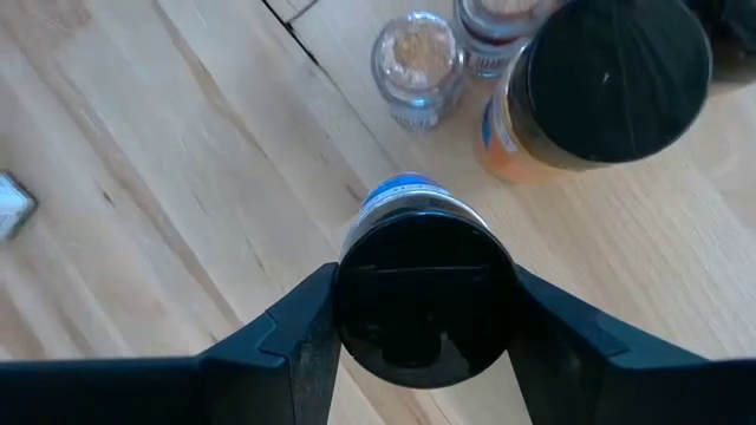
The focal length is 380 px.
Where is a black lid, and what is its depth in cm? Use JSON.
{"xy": [620, 64], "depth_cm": 9.3}
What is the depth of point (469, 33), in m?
0.165
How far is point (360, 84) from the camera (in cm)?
21.4
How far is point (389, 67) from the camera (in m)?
0.153
